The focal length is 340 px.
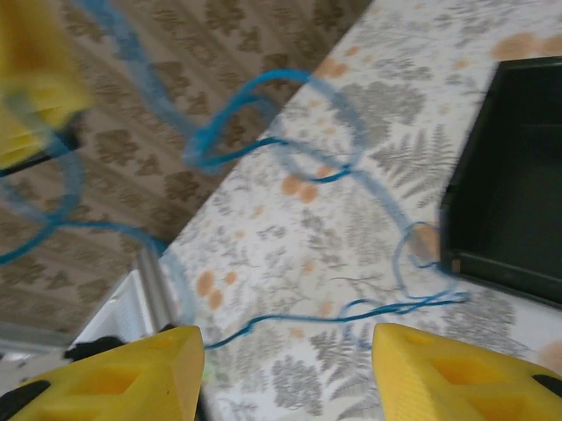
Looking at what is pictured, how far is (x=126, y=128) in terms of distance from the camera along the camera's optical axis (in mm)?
560

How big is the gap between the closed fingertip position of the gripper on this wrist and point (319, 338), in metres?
0.29

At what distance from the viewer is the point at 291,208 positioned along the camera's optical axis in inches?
18.79

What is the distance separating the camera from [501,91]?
28.0 cm

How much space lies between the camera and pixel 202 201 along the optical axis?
69.7 centimetres

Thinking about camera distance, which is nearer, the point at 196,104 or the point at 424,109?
the point at 424,109

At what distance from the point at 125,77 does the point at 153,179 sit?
180 mm

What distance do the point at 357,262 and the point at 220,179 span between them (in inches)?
15.55

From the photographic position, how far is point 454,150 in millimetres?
364

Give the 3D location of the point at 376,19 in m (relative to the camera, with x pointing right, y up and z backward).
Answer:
(0.148, 0.304, -0.542)

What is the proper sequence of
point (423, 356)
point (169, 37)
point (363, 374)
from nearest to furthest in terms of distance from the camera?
1. point (423, 356)
2. point (363, 374)
3. point (169, 37)

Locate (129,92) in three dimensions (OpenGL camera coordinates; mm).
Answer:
(-243, 186, -536)

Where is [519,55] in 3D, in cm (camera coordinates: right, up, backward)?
(25.3, 16.6, -36.4)

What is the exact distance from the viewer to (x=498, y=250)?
0.29 meters

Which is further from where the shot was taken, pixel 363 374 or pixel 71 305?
pixel 71 305

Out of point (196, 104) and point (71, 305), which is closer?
point (196, 104)

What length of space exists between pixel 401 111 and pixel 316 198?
0.15 meters

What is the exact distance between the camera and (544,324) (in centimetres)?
25.7

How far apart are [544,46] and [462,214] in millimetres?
225

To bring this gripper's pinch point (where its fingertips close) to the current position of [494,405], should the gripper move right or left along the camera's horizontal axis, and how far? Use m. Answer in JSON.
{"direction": "right", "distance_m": 0.036}

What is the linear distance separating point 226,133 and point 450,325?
0.50 meters

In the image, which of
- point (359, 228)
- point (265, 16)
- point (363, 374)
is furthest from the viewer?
point (265, 16)

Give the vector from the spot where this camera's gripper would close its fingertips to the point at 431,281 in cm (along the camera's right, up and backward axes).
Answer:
(13.8, -3.1, -22.8)

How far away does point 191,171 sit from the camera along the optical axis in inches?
25.78

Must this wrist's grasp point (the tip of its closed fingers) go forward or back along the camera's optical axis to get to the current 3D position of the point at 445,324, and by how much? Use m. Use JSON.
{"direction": "forward", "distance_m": 0.205}

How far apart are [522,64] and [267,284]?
0.35 meters

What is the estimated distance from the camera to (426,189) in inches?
14.38
